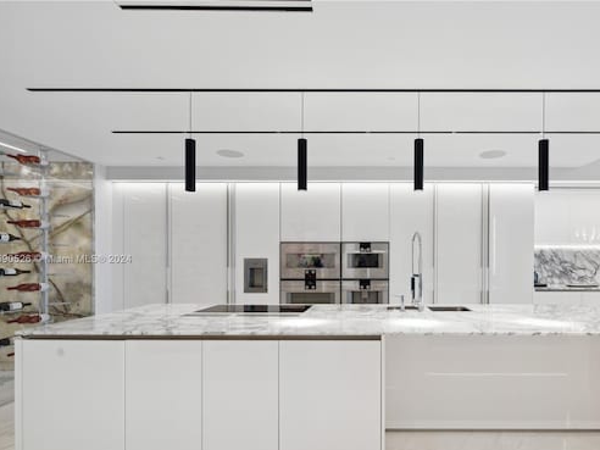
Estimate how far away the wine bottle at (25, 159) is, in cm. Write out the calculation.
Edges: (6, 156), (41, 159)
Real span: about 30.9 cm
Span in pixels = sqrt((41 - 6)^2 + (159 - 156)^2) = 35 px
Focal length: about 460 px
Distance from the camera = focal length * real span / span in pixels = 460 * 30.9 / 35 = 406.1 cm
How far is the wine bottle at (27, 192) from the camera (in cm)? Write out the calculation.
Edges: (8, 191), (47, 191)
Real span: about 36.3 cm
Span in pixels = 47 - 8 = 39 px
Distance from the camera = focal length * real span / span in pixels = 460 * 36.3 / 39 = 428.2 cm
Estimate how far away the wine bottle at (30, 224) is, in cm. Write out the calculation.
Edges: (7, 223), (48, 224)
Real span: about 37.7 cm
Span in pixels = sqrt((48 - 7)^2 + (224 - 223)^2) = 41 px
Distance from the camera = focal length * real span / span in pixels = 460 * 37.7 / 41 = 423.0 cm
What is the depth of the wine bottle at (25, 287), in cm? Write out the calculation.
Edges: (8, 287), (49, 287)
Real span: about 38.8 cm
Span in pixels = 49 - 8 = 41 px
Distance from the camera = focal length * real span / span in pixels = 460 * 38.8 / 41 = 435.3 cm
